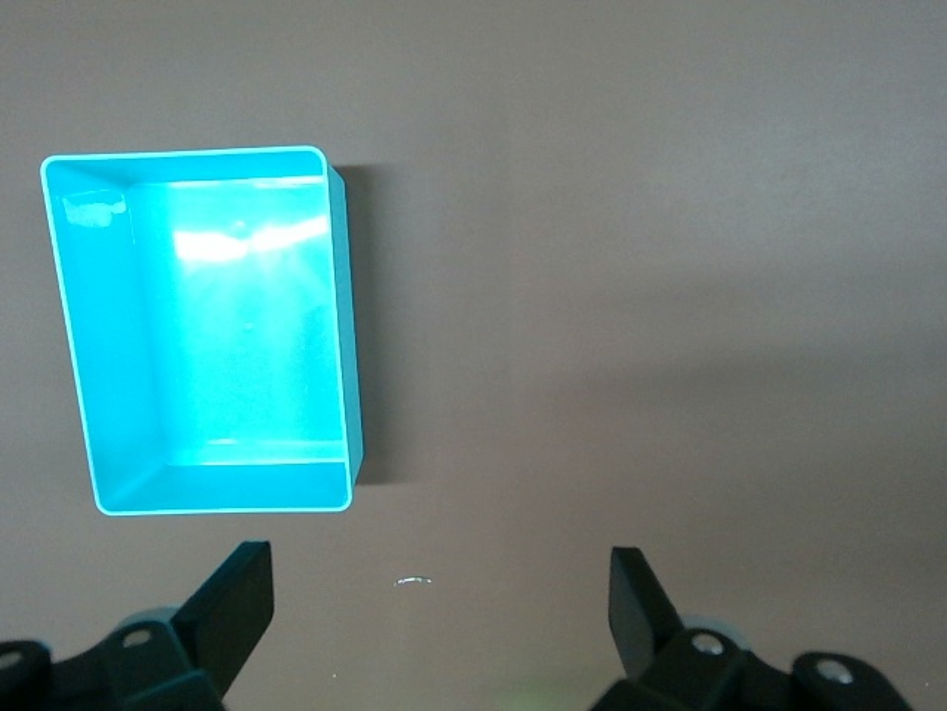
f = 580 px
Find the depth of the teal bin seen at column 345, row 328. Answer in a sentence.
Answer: From the lens, the teal bin is about 55.4 cm away.
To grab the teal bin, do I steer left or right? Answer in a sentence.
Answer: In this image, the teal bin sits on the gripper's left.
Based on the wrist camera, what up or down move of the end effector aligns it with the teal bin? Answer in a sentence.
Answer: In the end effector frame, the vertical misalignment between the approach axis and the teal bin is 6.0 cm up.
